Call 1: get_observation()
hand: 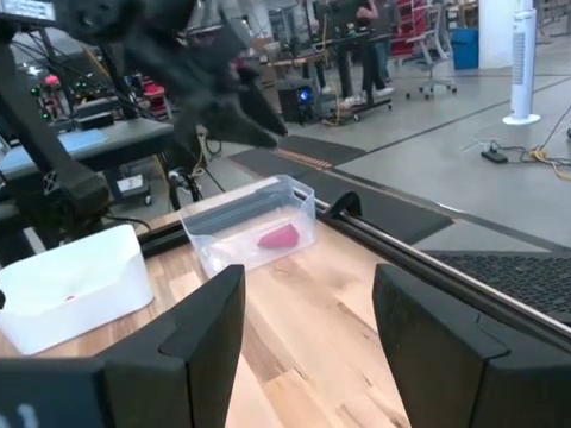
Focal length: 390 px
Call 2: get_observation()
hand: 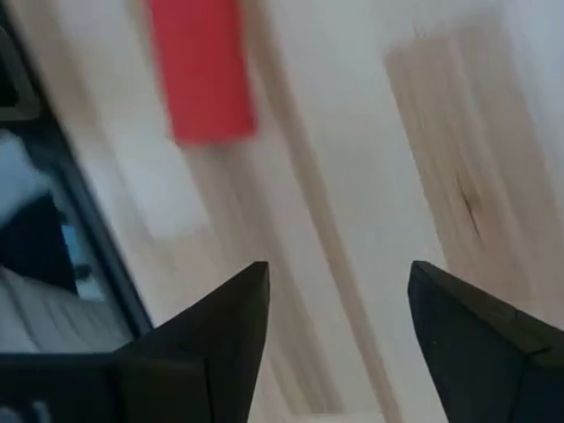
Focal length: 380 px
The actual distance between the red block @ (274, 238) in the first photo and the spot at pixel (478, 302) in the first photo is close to 1 foot.
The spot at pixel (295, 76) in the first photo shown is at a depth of 17 feet.
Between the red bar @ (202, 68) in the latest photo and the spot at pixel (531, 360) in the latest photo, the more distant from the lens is the red bar @ (202, 68) in the latest photo.
